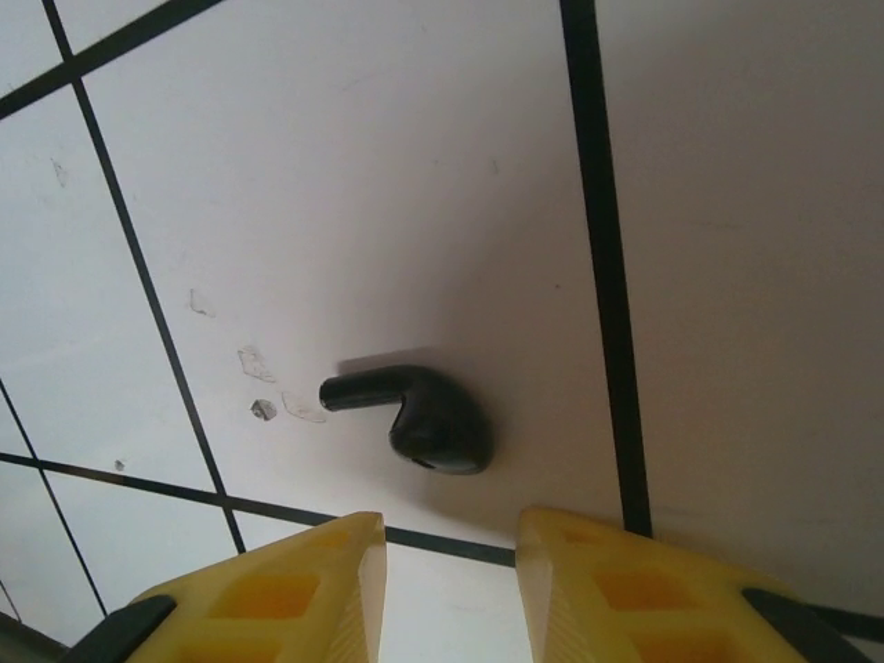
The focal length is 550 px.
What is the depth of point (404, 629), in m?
0.12
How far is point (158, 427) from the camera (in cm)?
13.8
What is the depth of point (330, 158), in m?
0.09
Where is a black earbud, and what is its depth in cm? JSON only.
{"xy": [427, 415], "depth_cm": 8.4}
